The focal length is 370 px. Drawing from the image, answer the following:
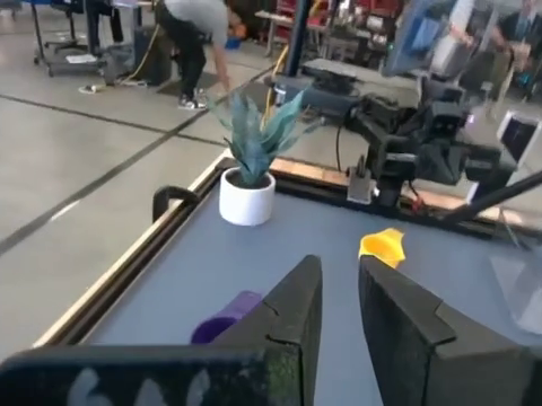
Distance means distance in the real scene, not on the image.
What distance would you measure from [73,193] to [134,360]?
241.0 cm

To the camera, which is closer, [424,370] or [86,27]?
[424,370]

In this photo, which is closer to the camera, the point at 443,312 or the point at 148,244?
the point at 443,312

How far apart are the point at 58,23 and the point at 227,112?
4.86 meters

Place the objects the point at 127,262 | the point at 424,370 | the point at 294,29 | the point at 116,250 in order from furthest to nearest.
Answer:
the point at 116,250, the point at 294,29, the point at 127,262, the point at 424,370

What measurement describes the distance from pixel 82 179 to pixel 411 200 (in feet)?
6.92

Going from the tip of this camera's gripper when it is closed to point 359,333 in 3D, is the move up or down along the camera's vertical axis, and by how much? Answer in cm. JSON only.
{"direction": "down", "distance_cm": 15.2}

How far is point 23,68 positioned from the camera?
4033 millimetres

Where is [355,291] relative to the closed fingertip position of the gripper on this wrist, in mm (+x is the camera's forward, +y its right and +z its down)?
(431, 106, 113)

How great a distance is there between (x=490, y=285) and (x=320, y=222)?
0.32m

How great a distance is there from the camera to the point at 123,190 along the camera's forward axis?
2268mm

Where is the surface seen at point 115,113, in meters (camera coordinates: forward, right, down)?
(3.328, -1.337, -0.780)

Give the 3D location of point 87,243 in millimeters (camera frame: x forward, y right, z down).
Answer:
(1817, -861, 191)

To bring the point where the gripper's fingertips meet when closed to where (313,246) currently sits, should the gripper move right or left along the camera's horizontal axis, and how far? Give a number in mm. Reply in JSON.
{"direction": "right", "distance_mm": 53}

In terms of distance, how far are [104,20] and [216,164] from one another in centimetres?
438.8

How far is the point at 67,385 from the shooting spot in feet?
0.12

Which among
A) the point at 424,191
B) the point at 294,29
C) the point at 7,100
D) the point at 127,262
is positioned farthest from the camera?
the point at 7,100

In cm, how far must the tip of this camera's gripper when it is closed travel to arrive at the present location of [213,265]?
46.4

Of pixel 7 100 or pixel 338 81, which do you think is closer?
pixel 338 81

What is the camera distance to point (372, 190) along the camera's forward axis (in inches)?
30.93

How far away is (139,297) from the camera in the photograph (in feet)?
1.59

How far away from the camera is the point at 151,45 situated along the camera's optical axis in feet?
13.03

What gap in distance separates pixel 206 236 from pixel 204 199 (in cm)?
11.7

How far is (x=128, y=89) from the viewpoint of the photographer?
3957 millimetres

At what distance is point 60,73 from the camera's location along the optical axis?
407.5 cm

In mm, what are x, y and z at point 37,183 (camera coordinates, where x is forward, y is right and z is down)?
(2221, -1322, -112)

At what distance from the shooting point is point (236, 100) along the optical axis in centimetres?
65.3
